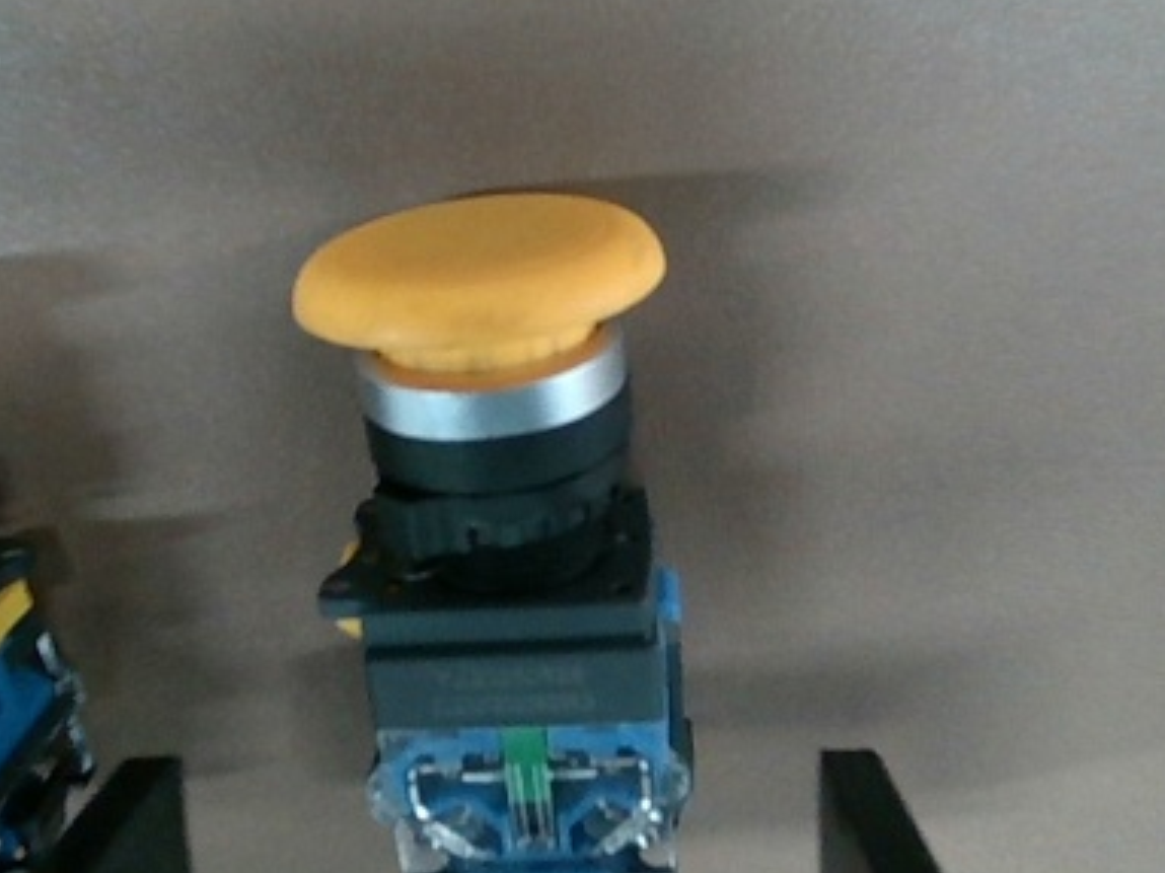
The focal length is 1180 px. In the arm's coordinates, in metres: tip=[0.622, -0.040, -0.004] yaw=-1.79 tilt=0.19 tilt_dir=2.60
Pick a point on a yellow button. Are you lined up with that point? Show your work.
Yellow button: at (494, 530)
Spot straight below the gripper: (501, 783)
Gap right in the picture ≈ 0.003 m
Gap up in the picture ≈ 0.050 m
Picture right, in the arm's axes = (cos(yaw), sin(yaw)) = (cos(-1.79), sin(-1.79)) = (-0.217, -0.976)
Picture up, in the arm's axes = (-sin(yaw), cos(yaw)) = (0.976, -0.217)
Move = gap right × picture right + gap up × picture up = 0.003 × (-0.217, -0.976) + 0.050 × (0.976, -0.217) = (0.048, -0.014) m
Goal = tip + move = (0.622, -0.040) + (0.048, -0.014) = (0.670, -0.054) m
Length of the move = √(0.048² + (-0.014)²) = 0.050 m
Lined up (within 0.02 m)? 0.050 ≥ 0.02, so no
